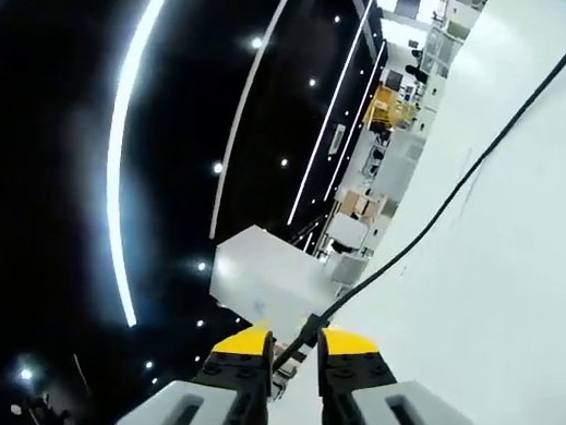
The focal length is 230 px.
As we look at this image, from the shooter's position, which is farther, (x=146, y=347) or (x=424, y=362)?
(x=146, y=347)

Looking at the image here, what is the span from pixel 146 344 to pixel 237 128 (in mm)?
3665

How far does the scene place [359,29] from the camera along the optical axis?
157.34 inches

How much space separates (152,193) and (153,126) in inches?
30.53

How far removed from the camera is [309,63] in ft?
12.007

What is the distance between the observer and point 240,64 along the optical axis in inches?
99.97

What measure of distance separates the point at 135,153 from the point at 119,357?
3.046 m

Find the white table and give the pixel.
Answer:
(530, 301)

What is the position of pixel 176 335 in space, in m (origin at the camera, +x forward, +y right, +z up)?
(3.506, -2.015, -2.255)

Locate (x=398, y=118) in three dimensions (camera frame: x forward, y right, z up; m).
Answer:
(2.132, 1.246, 1.042)

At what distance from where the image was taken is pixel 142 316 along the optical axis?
8.946 feet

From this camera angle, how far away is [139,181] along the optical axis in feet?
7.042

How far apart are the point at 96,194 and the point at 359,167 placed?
4.575 metres

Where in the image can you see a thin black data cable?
(465, 175)

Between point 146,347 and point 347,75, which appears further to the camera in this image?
point 347,75

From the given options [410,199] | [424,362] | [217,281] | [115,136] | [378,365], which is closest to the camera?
[378,365]

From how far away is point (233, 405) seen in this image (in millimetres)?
47

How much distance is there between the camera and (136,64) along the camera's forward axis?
112.8cm

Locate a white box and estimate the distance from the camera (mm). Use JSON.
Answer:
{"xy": [268, 274], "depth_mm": 3062}

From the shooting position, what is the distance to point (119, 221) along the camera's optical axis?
1612 millimetres
